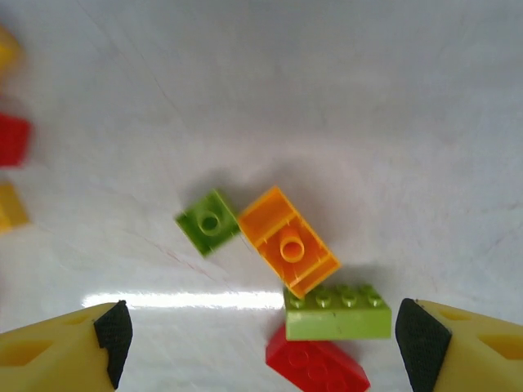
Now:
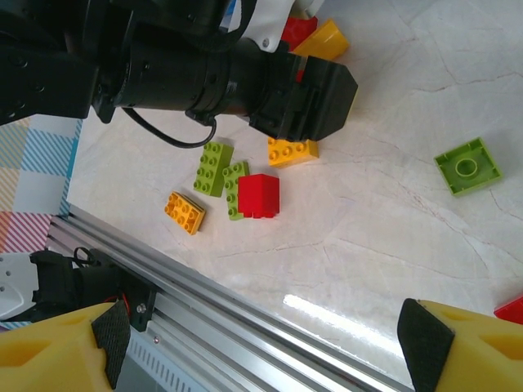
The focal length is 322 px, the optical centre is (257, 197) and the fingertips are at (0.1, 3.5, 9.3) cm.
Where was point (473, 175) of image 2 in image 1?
[217, 230]
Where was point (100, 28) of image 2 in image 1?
out of view
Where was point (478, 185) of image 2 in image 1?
[224, 242]
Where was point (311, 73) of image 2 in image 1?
out of view
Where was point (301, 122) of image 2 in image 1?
out of view
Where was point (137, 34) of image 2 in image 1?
out of view
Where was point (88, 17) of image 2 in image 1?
out of view
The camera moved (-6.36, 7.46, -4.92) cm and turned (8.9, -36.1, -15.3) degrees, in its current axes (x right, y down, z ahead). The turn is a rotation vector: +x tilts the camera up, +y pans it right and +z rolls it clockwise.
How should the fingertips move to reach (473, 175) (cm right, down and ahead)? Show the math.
In image 1: (217, 230)
Lens distortion: small
Without the rotation = (217, 230) rotated by (-8.9, 36.1, 15.3) degrees = (418, 307)
Parallax in y = 307 - 175 = 132 px
Pixels from centre = 307 - 197 = 110 px
Depth = (focal length * move down - pixels from centre * move ahead) / parallax = (322 * 7.46 - 110 * (-4.92)) / 132 = (2402.12 - (-541.2)) / 132 = 2943.32 / 132 = 22.3 cm
Right of the camera = (x - centre x) * depth / focal length = (473 - 257) * 22.3 / 322 = 15.0 cm
Down from the camera = (y - centre y) * depth / focal length = (175 - 197) * 22.3 / 322 = -1.5 cm
From the fingertips = (right, down, depth) - fingertips = (15.0, -1.5, 22.3) - (0.1, 3.5, 9.3) = (14.9, -5.0, 13.0) cm
Between the fingers? no
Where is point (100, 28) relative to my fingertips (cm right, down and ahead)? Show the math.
In image 1: out of view, so can't triangulate
Depth: about 14.9 cm
Right of the camera = (x - centre x) * depth / focal length = (100 - 257) * 14.9 / 322 = -7.3 cm
Down from the camera = (y - centre y) * depth / focal length = (28 - 197) * 14.9 / 322 = -7.8 cm
From the fingertips = (right, down, depth) - fingertips = (-7.3, -7.8, 14.9) - (0.1, 3.5, 9.3) = (-7.4, -11.3, 5.6) cm
Between the fingers? no
